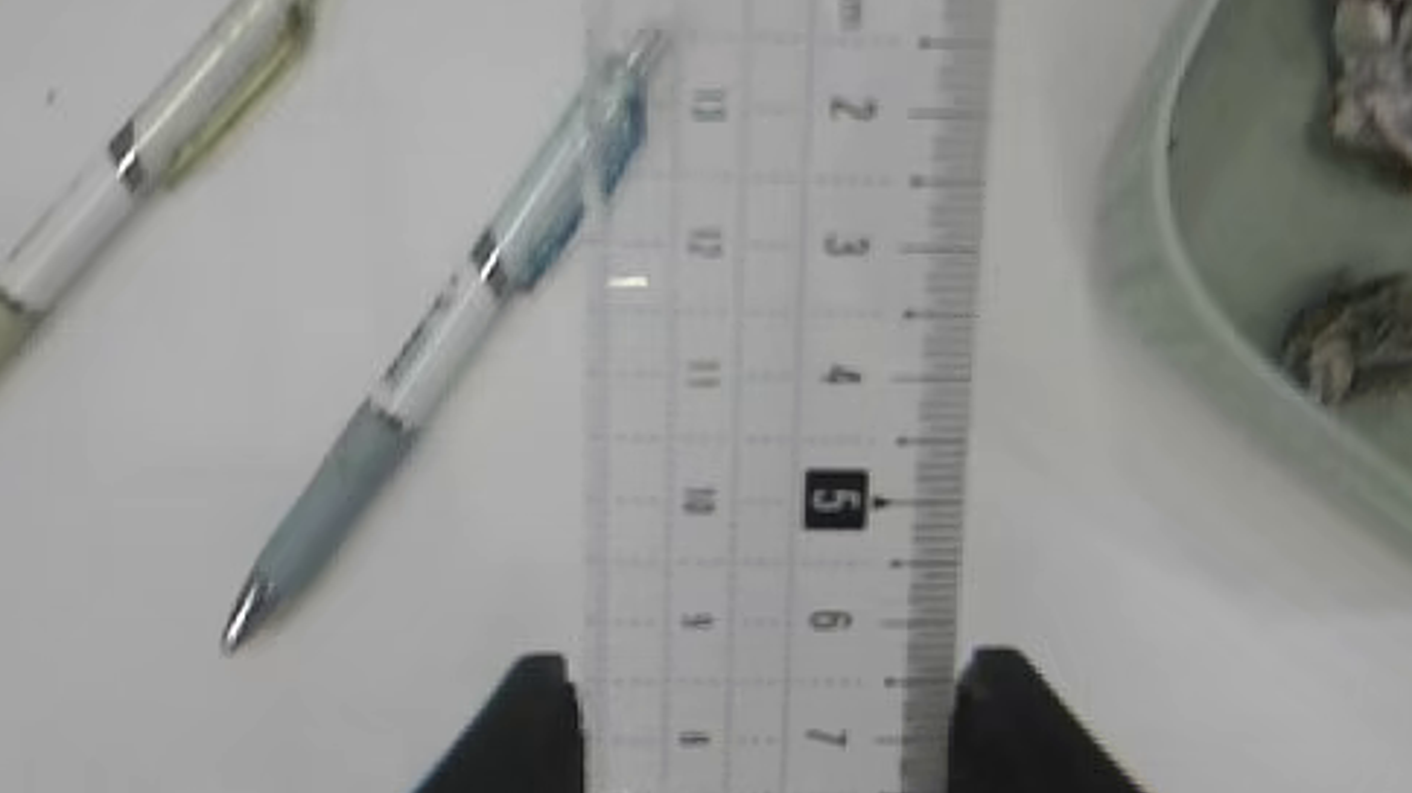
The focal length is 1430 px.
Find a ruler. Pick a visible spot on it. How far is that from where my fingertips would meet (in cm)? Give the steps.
Where the fingertips would meet: at (759, 693), depth: about 12.1 cm
Ruler: at (774, 421), depth: about 11.7 cm
Forward = object depth - fingertip depth = 11.7 - 12.1 = -0.4 cm
Right of the fingertips: about 0.1 cm
Down from the fingertips: about -2.3 cm
Total distance = sqrt(forward^2 + right^2 + down^2) = sqrt((-0.4)^2 + 0.1^2 + (-2.3)^2) = 2.3 cm
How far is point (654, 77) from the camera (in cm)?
11.3
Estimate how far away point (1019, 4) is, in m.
0.299
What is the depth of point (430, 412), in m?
0.291
